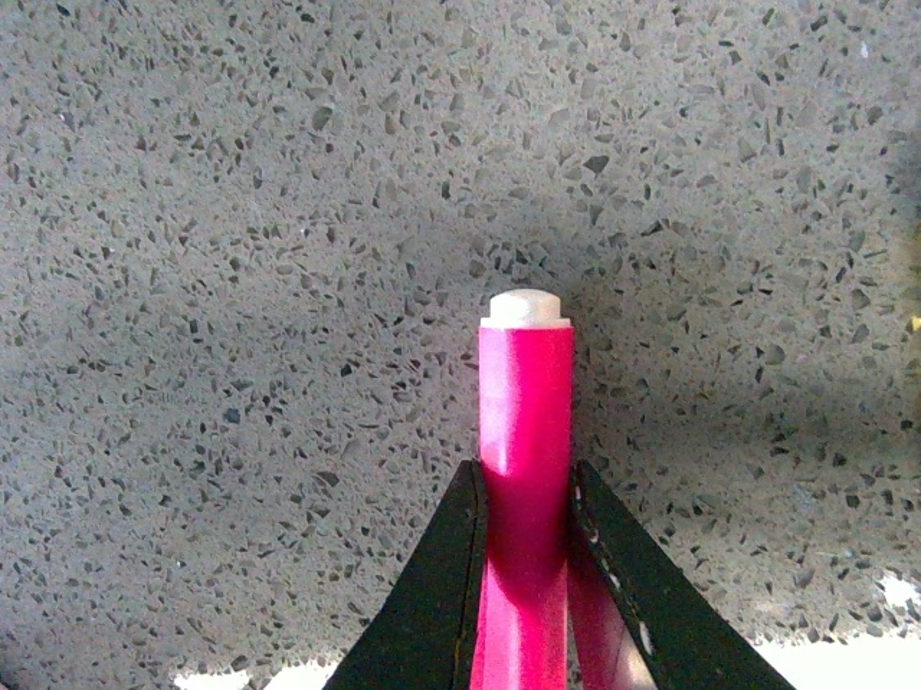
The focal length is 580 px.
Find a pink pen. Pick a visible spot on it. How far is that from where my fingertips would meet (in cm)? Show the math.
Where the fingertips would meet: pixel (505, 480), depth ≈ 10.0 cm
Pink pen: pixel (525, 341), depth ≈ 8.7 cm
Forward = object depth - fingertip depth = 8.7 - 10.0 = -1.3 cm
Right of the fingertips ≈ 0.2 cm
Down from the fingertips ≈ -2.4 cm
Straight-line distance = √(forward² + right² + down²) = √((-1.3)² + 0.2² + (-2.4)²) = 2.7 cm
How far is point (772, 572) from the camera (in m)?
0.098
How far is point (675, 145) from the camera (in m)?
0.094
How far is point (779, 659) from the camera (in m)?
0.099
